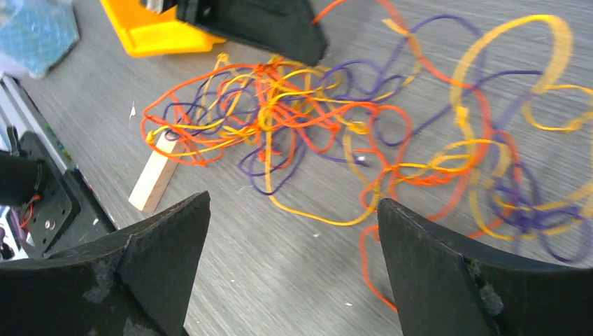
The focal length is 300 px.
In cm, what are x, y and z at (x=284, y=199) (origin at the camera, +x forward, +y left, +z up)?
(23.5, 1.0, -2.3)

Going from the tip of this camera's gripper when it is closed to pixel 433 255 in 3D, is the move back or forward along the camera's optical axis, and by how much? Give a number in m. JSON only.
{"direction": "back", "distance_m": 0.060}

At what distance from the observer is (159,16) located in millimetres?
342

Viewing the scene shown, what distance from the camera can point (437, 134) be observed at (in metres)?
0.199

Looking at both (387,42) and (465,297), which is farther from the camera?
(387,42)

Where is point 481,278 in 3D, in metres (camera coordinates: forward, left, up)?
(0.066, -0.040, -0.024)

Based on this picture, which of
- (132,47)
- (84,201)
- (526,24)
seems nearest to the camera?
(526,24)

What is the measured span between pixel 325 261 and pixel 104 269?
15.9cm

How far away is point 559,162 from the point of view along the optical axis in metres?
0.167

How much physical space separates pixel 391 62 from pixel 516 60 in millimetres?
78

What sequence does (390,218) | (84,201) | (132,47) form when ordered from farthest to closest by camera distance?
(84,201) → (132,47) → (390,218)

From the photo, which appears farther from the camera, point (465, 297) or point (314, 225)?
point (314, 225)

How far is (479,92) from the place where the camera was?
19.4cm

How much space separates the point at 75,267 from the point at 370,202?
173mm

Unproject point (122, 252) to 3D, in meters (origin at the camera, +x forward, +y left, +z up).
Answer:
(0.078, 0.046, -0.022)

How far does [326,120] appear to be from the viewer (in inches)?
9.32

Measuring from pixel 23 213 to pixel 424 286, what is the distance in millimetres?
469

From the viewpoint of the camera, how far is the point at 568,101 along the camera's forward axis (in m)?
0.172

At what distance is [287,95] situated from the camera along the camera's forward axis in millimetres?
245

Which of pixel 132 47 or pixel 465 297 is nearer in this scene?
pixel 465 297

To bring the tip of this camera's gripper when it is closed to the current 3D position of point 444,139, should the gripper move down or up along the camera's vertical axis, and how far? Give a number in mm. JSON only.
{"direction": "up", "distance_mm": 36}

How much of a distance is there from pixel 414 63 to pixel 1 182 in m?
0.442

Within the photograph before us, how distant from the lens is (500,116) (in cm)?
18.5

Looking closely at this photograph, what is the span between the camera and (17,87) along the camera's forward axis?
20.28 inches

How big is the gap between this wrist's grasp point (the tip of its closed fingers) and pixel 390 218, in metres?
0.047

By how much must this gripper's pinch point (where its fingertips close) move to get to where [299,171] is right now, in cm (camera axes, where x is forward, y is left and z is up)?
(8.6, -0.4, 1.5)

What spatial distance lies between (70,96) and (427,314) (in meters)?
0.514
